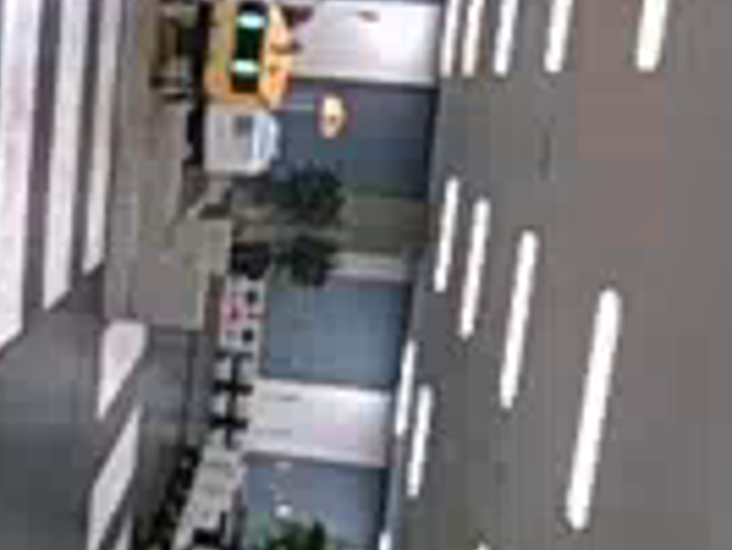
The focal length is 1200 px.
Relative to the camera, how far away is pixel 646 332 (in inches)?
234.92

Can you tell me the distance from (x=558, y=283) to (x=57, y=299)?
141.87 inches

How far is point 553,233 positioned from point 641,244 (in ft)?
6.616

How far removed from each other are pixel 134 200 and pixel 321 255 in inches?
246.99

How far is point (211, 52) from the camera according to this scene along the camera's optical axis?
6828mm

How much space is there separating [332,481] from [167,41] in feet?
23.054

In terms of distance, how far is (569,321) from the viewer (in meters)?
7.479

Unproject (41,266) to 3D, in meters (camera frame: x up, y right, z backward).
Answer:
(0.035, -1.323, -4.752)

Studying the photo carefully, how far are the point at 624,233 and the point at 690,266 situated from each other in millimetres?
1065

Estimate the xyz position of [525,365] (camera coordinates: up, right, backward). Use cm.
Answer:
(-60.8, 99.8, -843.8)

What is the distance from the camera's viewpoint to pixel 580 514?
665.1cm

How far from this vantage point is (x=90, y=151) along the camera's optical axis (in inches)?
220.57

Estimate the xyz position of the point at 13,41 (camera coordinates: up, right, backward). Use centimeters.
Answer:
(81.2, -120.3, -397.0)

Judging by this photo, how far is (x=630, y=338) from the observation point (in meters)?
6.215

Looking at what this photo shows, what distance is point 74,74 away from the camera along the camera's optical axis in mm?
5024

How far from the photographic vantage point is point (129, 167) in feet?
21.406

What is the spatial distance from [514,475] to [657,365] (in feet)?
9.270

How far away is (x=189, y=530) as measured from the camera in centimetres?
1041.3
